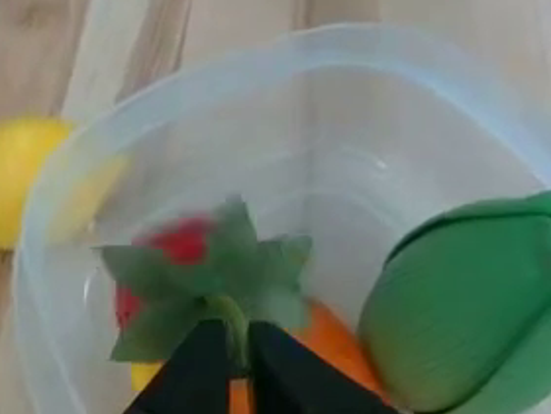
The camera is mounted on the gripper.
Depth of the spot at x=244, y=254 from the viewer? Answer: about 0.126 m
Is the spot at x=277, y=222 nearer to the point the photo was taken from than the spot at x=497, y=69? Answer: yes
What's the distance between the spot at x=277, y=222 and the spot at x=151, y=95? Answer: about 0.064 m
Nearer to camera: the spot at x=434, y=208, or the spot at x=151, y=95? Answer: the spot at x=151, y=95
What depth does the camera see the spot at x=20, y=87 at? Answer: about 0.249 m
Tell me the distance from the camera to the spot at x=224, y=177. Answer: about 0.237 m
